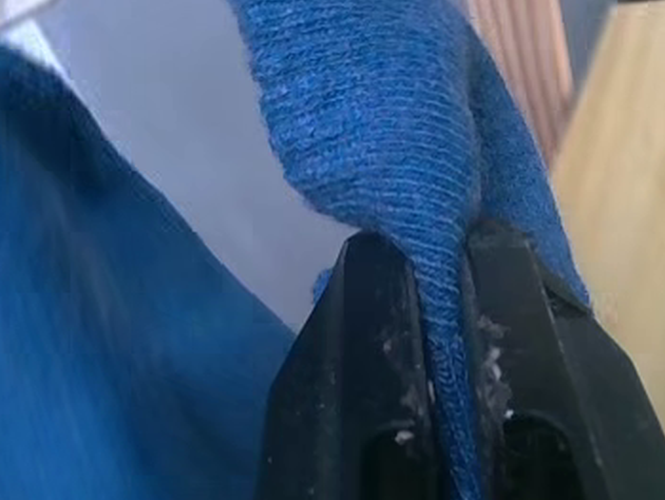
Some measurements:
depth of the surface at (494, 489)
6.2 cm, roughly.

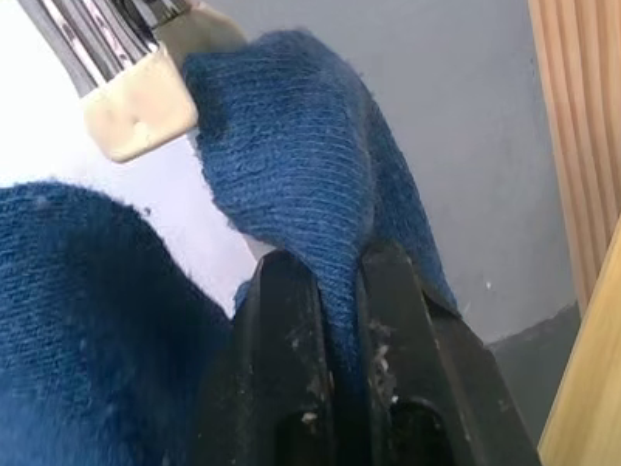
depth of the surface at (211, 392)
6.9 cm, roughly.

